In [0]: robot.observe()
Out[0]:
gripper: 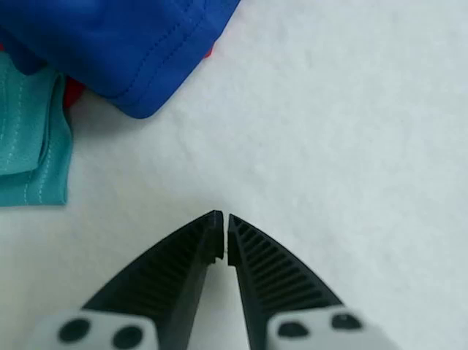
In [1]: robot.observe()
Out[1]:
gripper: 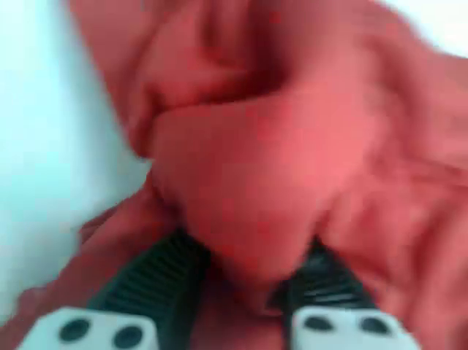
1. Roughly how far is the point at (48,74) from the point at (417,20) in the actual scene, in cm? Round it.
Around 14 centimetres, point to point.
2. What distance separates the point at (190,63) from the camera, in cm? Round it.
12 centimetres, roughly.
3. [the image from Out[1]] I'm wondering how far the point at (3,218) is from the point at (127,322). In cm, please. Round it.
9 centimetres or so.
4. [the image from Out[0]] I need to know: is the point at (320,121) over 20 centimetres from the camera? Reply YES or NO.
NO.
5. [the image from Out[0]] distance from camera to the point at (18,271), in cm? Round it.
It's about 17 centimetres away.
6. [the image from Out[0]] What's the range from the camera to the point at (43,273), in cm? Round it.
17 centimetres, roughly.
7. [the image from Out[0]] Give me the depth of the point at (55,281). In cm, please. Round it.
I'd estimate 17 centimetres.
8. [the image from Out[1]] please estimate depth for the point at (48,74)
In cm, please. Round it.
Approximately 13 centimetres.
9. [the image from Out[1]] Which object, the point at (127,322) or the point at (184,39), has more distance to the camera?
The point at (184,39) is further away.
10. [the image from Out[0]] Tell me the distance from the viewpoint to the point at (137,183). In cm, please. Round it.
Close to 17 centimetres.
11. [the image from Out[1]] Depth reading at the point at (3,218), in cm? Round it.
Approximately 13 centimetres.
